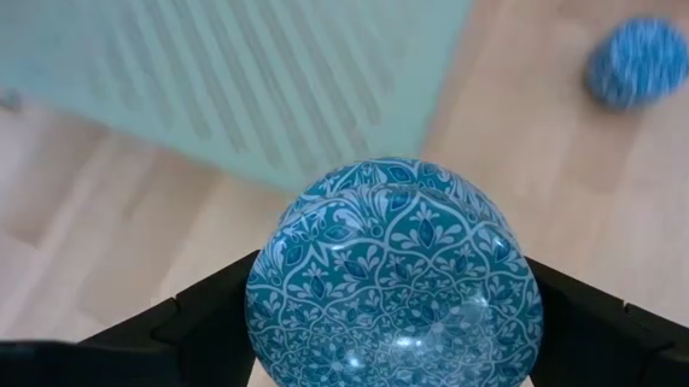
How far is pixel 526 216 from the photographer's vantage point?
0.297 m

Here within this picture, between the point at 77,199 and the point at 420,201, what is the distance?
12.19 inches

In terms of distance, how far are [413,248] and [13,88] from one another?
0.187 meters

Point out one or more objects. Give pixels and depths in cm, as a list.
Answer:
- glossy teal-patterned round disc [393,286]: 6.9 cm

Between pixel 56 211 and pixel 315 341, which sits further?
pixel 56 211

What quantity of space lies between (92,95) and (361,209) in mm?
151

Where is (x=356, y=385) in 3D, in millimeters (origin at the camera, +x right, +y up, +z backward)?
(2, -37, -75)

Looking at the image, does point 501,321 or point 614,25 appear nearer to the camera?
point 501,321

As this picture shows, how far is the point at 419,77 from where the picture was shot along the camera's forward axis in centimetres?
16.9

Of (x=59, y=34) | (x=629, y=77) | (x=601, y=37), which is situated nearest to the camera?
(x=59, y=34)

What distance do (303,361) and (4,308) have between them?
1.014ft

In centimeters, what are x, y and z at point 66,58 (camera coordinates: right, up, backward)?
(-11.9, 5.8, -16.7)

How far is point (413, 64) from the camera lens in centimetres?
17.0

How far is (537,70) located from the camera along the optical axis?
322 mm

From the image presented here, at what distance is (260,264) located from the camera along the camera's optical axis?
3.01 inches

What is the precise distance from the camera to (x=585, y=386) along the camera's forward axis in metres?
0.071

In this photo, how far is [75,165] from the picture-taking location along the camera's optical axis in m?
0.296

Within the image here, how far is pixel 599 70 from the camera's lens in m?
0.299
